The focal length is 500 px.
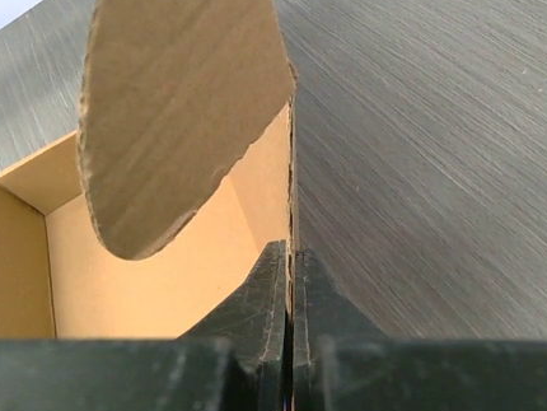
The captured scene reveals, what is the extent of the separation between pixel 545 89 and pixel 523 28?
0.07 m

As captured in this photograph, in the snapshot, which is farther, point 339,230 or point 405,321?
point 339,230

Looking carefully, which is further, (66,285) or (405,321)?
(66,285)

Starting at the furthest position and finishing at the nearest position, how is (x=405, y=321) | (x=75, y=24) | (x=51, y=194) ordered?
1. (x=75, y=24)
2. (x=51, y=194)
3. (x=405, y=321)

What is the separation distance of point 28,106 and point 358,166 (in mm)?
384

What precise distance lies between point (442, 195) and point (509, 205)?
0.04 meters

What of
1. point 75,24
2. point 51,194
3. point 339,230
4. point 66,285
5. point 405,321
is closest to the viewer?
point 405,321

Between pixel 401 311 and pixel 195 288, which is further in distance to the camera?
pixel 195 288

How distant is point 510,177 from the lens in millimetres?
333

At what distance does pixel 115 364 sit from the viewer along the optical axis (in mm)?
34

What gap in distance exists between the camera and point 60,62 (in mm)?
577

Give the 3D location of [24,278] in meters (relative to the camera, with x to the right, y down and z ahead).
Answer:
(-0.190, 0.055, 0.391)

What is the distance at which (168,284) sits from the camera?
0.38 m

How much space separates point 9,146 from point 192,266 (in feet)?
0.93

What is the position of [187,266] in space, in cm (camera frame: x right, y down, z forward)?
(-6.5, 4.6, 38.2)

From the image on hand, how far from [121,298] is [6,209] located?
0.408 ft

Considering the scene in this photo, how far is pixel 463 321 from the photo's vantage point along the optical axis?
30.1cm

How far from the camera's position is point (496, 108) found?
0.36m

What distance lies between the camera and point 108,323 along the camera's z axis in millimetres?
378

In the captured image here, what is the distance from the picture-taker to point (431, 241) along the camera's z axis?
0.33 metres

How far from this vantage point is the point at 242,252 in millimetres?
373

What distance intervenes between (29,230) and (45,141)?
12.9 cm

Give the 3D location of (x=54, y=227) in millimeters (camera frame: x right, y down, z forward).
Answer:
(-191, 19, 443)
